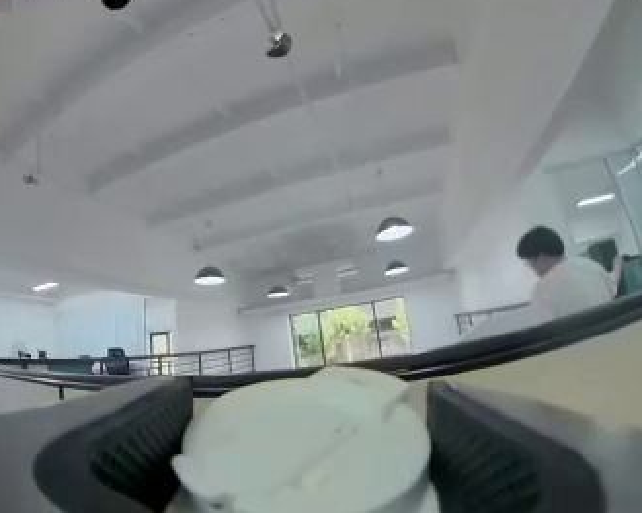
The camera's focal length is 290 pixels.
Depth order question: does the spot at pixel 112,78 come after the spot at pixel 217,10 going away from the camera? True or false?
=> True.
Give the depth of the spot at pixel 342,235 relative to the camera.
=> 601 centimetres.
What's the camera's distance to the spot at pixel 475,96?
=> 279 centimetres.
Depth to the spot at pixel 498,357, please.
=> 44 centimetres.
